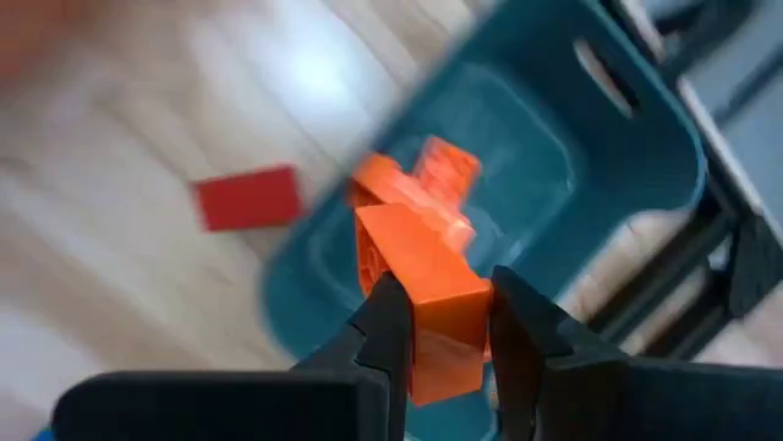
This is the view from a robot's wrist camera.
For a two-finger grasp, how wide is the red block near 251,200?
30 mm
Could you estimate how far the orange block near 449,294 is from the camera?
93 mm
How much distance lies between the orange block near 449,294 and the red block near 251,200, point to point?
160 mm
